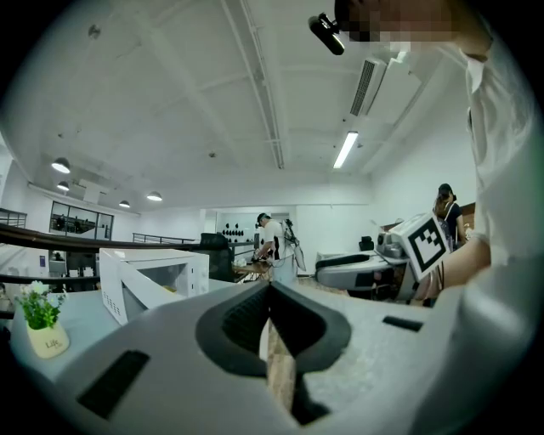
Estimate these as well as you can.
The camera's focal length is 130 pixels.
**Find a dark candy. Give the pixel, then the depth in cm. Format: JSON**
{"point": null, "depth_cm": null}

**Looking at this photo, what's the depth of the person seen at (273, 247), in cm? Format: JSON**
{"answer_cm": 170}

